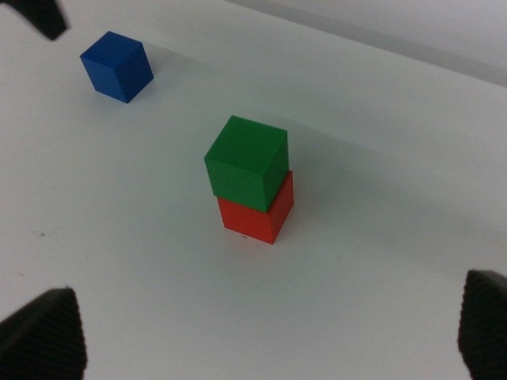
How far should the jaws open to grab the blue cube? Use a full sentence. Measured across, the blue cube comes to 6.9 cm.
